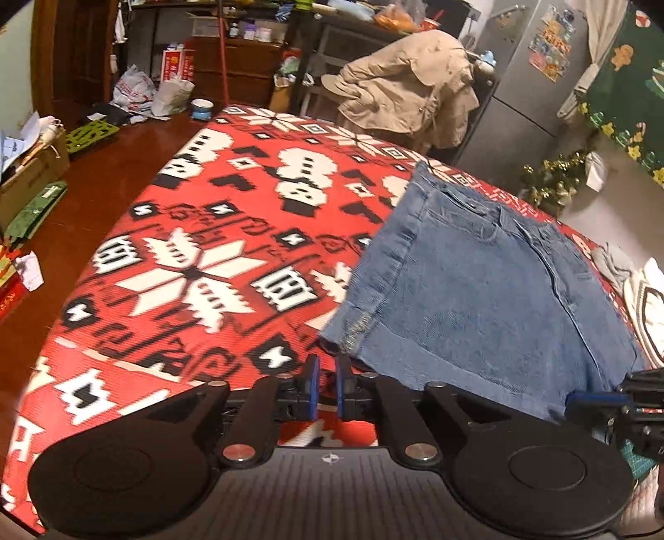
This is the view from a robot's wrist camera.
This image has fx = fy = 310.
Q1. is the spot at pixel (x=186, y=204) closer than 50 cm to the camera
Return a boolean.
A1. true

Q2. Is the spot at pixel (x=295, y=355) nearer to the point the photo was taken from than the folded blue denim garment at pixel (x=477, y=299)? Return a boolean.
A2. true

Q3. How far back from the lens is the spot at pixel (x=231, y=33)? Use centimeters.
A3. about 113.3 cm

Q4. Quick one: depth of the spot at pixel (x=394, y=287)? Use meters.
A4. about 0.216 m

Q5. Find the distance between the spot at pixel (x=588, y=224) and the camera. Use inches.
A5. about 43.2 in

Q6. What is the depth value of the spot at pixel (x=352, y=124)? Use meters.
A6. about 0.898 m

